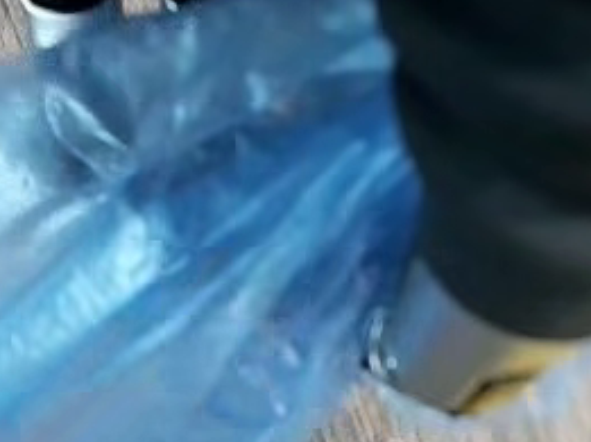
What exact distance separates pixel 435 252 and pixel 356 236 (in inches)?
1.35

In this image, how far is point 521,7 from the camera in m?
0.06

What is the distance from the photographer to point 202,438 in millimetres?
126

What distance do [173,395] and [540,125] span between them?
84mm

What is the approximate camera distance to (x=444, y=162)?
2.71 inches

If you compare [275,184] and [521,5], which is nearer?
[521,5]

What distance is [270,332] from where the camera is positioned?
0.12 meters

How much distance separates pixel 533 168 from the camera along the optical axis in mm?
62

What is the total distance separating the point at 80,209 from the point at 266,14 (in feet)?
0.14

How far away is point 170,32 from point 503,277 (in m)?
0.07

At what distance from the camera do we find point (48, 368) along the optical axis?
0.12 meters

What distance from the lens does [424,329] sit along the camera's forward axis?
0.09 m

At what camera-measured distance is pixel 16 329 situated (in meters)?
0.12

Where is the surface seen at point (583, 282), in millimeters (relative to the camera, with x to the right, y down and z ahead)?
(29, 6, 70)

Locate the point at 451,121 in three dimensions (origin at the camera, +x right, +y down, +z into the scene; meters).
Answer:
(0.014, -0.009, 0.065)

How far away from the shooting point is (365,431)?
2.620ft

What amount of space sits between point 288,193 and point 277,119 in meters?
0.01

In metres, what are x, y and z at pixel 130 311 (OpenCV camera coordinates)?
(-0.027, 0.015, 0.116)

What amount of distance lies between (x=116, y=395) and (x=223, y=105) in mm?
52
